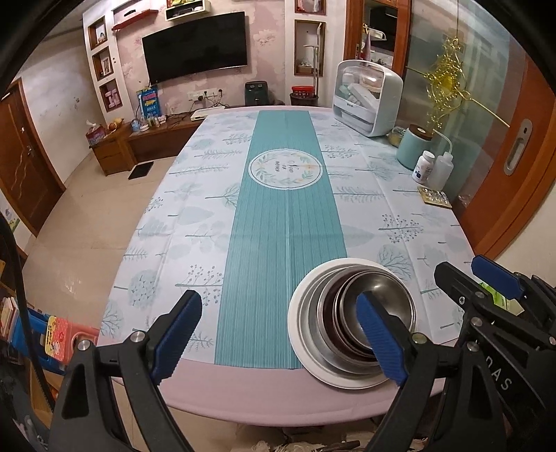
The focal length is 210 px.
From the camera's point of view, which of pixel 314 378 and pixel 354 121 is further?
pixel 354 121

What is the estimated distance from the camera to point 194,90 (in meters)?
1.77

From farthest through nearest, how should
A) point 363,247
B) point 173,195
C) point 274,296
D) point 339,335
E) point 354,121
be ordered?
point 354,121 > point 173,195 > point 363,247 > point 274,296 > point 339,335

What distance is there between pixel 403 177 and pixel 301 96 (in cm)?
146.7

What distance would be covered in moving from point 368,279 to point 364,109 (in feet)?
2.21

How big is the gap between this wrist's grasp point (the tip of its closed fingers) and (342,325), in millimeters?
154

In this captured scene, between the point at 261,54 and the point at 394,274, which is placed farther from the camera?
the point at 261,54

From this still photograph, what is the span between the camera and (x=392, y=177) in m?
0.56

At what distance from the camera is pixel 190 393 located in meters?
0.24

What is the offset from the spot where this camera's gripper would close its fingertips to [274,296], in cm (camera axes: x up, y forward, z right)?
(-6.7, 21.9, -0.5)

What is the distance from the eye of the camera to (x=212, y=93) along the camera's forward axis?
1.82 metres

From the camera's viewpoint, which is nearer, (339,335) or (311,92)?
(339,335)

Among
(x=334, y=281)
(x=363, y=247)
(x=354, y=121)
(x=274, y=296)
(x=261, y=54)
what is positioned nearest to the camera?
(x=334, y=281)

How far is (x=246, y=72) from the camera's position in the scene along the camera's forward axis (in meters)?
1.67

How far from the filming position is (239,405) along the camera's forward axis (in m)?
0.24

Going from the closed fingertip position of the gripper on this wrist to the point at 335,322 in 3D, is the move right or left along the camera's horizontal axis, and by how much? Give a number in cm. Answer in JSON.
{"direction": "right", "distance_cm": 7.5}

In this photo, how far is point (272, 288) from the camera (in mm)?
358

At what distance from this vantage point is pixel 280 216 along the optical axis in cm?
46.2

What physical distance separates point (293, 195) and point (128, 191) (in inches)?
77.16

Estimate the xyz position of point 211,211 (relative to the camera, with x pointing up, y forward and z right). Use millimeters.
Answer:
(56, 474, -152)

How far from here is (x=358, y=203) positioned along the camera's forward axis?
1.588 feet

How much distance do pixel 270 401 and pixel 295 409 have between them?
39 millimetres

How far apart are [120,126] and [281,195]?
2491 millimetres

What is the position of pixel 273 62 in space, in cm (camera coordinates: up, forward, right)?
(168.6, 158.2, -3.3)

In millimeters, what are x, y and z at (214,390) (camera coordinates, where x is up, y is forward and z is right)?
(-232, 249, -94)

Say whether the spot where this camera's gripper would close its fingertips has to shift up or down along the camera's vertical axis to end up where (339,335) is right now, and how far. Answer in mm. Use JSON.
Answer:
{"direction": "down", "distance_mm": 91}
